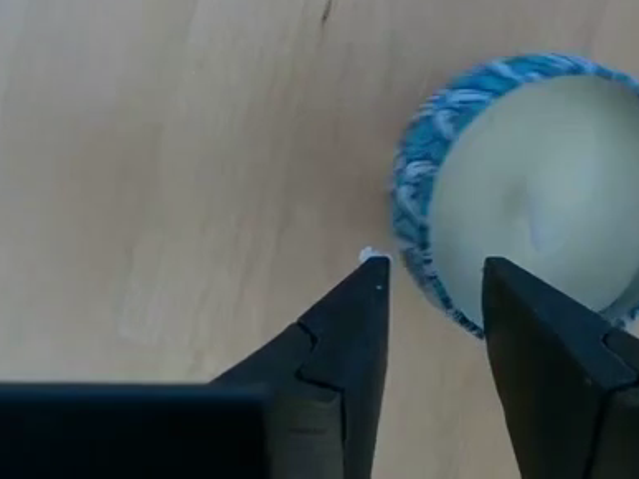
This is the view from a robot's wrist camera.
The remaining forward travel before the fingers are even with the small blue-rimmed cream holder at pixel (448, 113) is 7 millimetres.
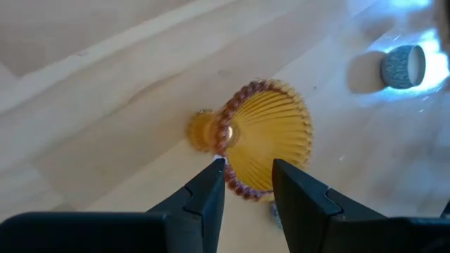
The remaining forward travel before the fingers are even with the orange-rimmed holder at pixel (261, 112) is 39 millimetres.
